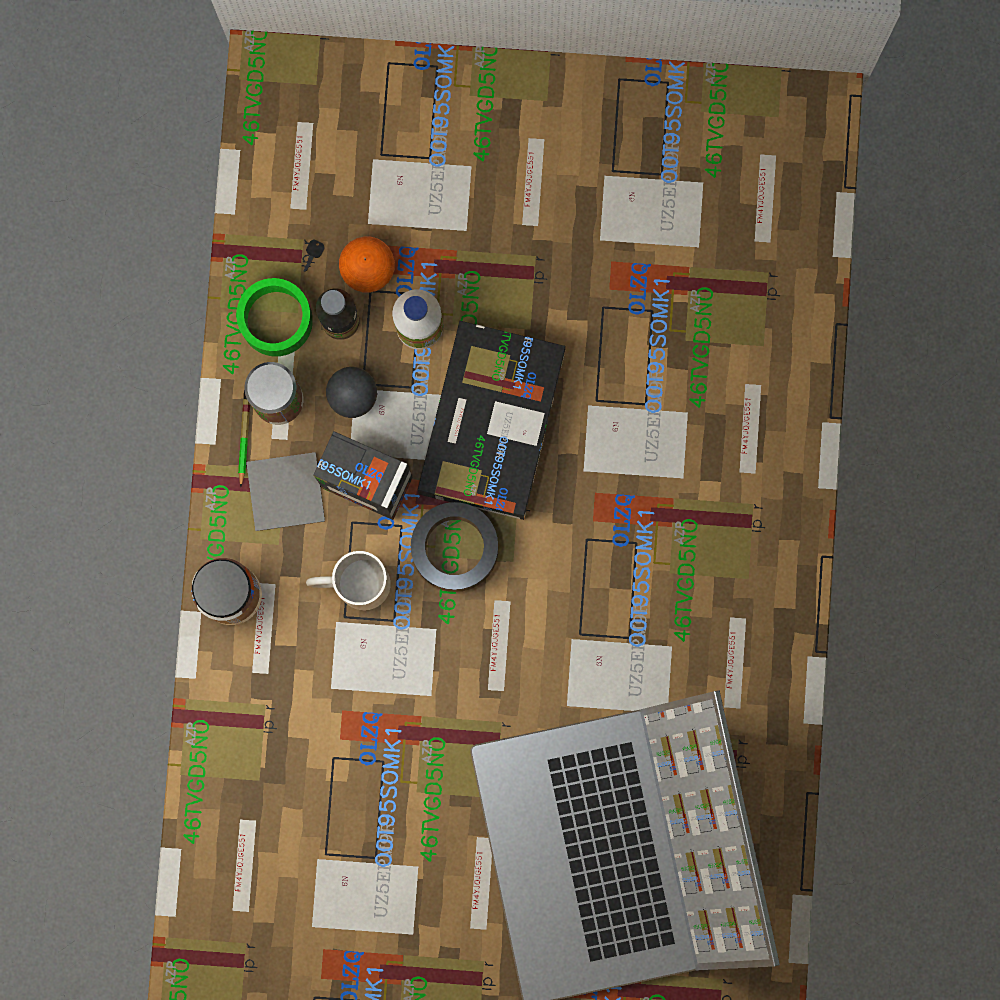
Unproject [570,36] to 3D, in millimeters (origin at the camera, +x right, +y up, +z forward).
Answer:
(91, 601, 3597)

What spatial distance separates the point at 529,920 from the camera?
355.2 cm

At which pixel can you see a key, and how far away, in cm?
[313,252], 365.1 cm

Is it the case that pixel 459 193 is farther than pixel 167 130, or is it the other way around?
pixel 167 130

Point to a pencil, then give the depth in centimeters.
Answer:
(244, 439), 362.1 centimeters

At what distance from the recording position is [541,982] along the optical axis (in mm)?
3544

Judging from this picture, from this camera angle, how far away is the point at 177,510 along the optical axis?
4511mm

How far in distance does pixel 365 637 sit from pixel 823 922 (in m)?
1.192

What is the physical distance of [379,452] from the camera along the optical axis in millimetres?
3463

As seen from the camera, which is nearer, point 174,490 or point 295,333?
point 295,333

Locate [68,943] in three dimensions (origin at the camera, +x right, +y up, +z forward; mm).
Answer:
(-692, -711, 4443)

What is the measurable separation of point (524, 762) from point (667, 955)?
1.005ft

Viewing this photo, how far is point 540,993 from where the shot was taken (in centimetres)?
354.3

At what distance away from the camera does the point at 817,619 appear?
360.0 cm

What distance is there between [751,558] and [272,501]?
629mm

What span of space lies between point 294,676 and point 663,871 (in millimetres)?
539

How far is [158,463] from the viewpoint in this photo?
14.828ft

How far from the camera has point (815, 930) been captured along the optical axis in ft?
14.549
